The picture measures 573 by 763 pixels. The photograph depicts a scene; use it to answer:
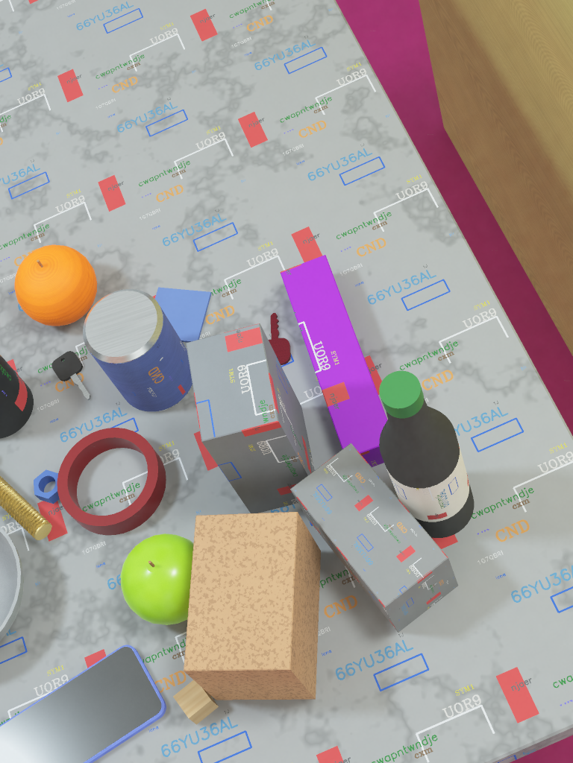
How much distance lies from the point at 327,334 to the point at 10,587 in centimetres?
36.2

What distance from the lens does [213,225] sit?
53.76 inches

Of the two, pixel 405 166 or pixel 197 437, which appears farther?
pixel 405 166

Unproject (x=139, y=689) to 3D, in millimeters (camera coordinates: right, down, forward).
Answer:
(-124, 260, 1161)

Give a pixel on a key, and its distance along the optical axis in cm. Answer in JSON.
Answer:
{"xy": [69, 369], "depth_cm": 132.3}

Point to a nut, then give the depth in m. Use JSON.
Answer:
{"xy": [41, 486], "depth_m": 1.269}

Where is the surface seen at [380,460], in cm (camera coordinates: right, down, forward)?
(8.2, 7.0, 120.6)

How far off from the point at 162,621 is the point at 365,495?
20.2 centimetres

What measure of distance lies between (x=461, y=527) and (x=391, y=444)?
164 mm

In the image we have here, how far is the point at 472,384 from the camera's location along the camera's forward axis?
4.025ft

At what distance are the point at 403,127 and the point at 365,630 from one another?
51.2 centimetres

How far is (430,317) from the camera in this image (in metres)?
1.266

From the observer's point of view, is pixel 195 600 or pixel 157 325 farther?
pixel 157 325

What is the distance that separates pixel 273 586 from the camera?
3.543ft

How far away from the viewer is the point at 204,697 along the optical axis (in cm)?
113.0

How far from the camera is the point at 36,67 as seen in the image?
1.511 meters

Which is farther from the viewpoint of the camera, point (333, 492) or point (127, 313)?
point (127, 313)

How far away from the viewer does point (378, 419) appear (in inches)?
46.88

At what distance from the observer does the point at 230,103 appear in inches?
56.24
